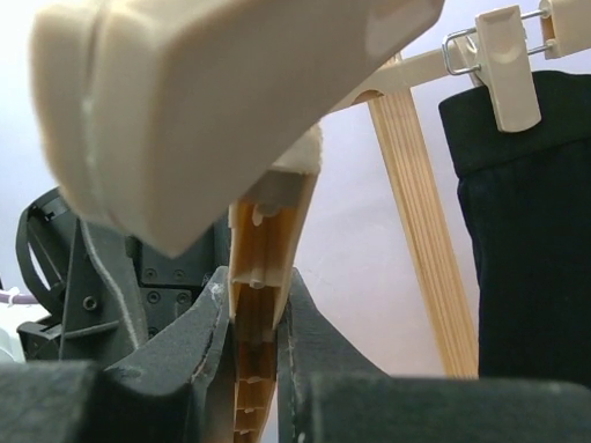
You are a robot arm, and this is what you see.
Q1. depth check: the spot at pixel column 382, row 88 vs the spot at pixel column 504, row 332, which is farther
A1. Of the two, the spot at pixel column 382, row 88 and the spot at pixel column 504, row 332, the farther is the spot at pixel column 382, row 88.

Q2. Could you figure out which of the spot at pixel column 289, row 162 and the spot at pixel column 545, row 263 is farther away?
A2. Between the spot at pixel column 289, row 162 and the spot at pixel column 545, row 263, the one lying at greater depth is the spot at pixel column 545, row 263.

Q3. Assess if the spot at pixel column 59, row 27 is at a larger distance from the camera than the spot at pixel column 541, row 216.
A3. No

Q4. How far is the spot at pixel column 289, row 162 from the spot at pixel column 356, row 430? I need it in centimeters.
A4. The vector from the spot at pixel column 289, row 162 to the spot at pixel column 356, row 430 has a length of 5.5 centimeters.

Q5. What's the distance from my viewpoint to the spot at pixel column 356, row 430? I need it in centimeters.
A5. From the viewpoint of this photo, the spot at pixel column 356, row 430 is 3.2 centimeters away.

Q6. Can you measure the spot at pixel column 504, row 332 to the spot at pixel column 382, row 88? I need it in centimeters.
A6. The 3D distance between the spot at pixel column 504, row 332 and the spot at pixel column 382, row 88 comes to 29.5 centimeters.

